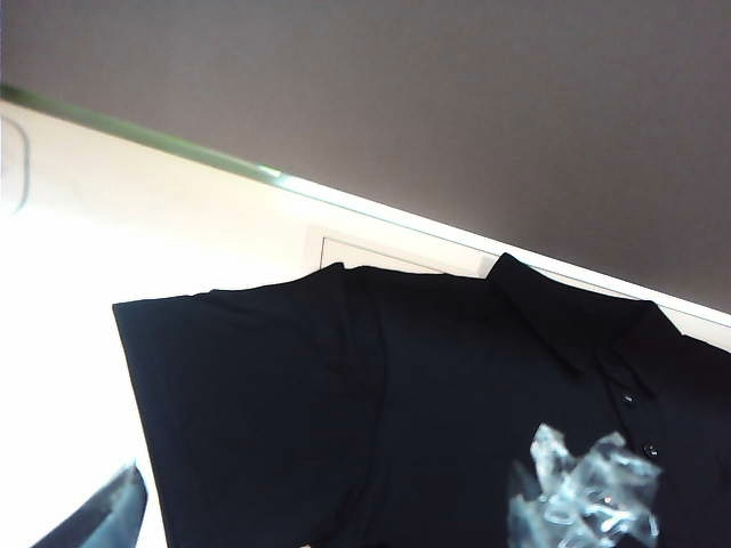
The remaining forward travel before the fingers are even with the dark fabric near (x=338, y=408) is 17.7 centimetres.
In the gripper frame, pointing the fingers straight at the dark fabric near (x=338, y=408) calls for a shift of 1.5 centimetres to the left and 14.9 centimetres down.
